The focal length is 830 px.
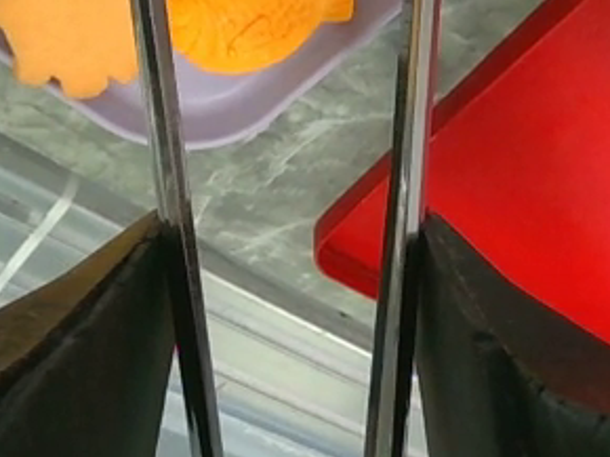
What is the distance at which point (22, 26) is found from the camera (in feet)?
0.668

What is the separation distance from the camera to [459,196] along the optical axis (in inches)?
10.68

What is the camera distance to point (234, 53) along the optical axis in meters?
0.207

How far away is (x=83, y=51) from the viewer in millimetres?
210

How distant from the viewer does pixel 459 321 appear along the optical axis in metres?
0.096

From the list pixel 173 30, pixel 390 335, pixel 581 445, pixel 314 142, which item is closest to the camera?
pixel 581 445

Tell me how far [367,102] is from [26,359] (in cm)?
17.5

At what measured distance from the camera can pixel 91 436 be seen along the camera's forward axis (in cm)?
9.9

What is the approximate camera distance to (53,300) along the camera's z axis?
103 mm

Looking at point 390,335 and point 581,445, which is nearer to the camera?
point 581,445

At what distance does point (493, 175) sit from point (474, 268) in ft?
0.516

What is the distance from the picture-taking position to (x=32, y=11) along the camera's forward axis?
0.202 meters

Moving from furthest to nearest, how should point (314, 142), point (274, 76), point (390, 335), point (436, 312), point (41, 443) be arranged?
1. point (314, 142)
2. point (274, 76)
3. point (390, 335)
4. point (436, 312)
5. point (41, 443)

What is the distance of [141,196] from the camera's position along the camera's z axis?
272 millimetres

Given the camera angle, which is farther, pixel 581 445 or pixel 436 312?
pixel 436 312

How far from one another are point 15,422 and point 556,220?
0.763 ft

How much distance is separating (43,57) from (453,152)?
12.5cm

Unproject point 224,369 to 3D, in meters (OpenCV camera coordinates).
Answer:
(-0.032, 0.054, 0.335)

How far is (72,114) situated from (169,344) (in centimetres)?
12.7

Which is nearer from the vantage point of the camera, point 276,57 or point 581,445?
point 581,445

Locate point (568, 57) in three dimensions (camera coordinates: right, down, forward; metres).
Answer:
(0.076, -0.049, 0.233)

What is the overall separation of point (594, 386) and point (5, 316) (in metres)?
0.065

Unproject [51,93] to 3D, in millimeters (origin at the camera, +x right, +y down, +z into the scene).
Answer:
(-68, -36, 222)
